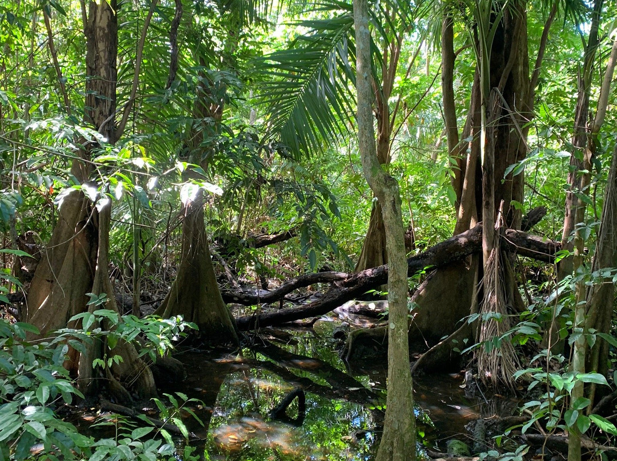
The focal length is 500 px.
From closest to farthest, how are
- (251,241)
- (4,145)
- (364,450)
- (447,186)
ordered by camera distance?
1. (4,145)
2. (364,450)
3. (447,186)
4. (251,241)

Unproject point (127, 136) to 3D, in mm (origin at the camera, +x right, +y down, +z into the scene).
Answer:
(-1733, -901, 4832)

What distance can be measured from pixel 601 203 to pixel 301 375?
3.73m

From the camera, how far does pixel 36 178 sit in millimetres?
2627

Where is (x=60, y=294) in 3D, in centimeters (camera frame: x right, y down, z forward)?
(-237, 62, 483)

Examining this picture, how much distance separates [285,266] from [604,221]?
27.6 ft

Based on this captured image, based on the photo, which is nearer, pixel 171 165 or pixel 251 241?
pixel 171 165

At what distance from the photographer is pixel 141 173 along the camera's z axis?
2521 millimetres

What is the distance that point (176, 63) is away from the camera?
4.91 metres

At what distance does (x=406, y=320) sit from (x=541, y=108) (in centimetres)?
428

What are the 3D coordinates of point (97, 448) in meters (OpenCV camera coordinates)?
(-0.83, 0.86, 1.99)

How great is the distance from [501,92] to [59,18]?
5940 millimetres

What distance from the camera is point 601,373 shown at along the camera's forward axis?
333 centimetres

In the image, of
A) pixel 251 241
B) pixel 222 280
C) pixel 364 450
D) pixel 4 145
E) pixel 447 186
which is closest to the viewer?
pixel 4 145

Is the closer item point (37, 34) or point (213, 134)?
point (213, 134)

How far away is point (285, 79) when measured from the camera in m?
6.02

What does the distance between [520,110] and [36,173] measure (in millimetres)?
5209

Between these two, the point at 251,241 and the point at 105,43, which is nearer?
the point at 105,43

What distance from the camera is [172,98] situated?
14.9 feet

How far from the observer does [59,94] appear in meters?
5.24

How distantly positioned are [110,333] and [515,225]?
5.06 metres

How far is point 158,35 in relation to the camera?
5590 mm

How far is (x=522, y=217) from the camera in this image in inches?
266
